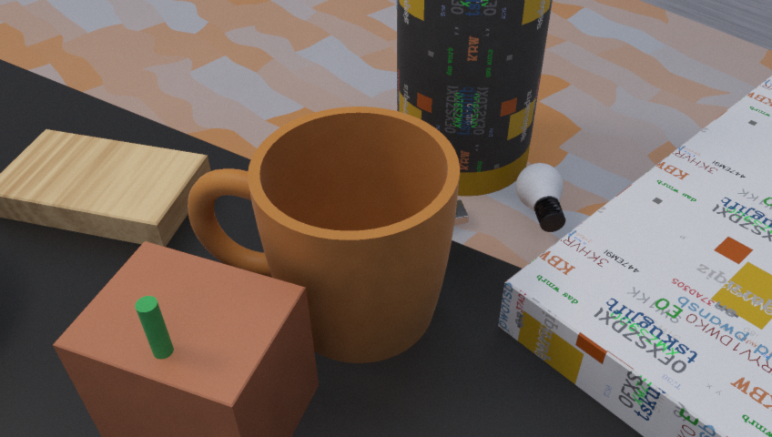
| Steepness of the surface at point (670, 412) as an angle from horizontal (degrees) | 90 |
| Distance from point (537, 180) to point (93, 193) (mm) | 205 |
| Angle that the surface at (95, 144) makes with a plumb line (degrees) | 90 |
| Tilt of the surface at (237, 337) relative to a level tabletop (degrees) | 0 |
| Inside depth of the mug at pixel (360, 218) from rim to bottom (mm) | 72 |
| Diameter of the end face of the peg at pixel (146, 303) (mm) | 6 |
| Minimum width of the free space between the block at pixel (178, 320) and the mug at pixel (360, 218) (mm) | 6 |
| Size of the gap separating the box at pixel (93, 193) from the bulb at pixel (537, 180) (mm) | 151 |
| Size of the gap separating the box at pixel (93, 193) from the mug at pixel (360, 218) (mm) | 38 |
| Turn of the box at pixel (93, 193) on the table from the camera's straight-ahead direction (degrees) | 75 |
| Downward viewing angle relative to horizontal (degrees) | 43 |
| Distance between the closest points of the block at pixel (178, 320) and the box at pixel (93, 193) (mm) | 54 |
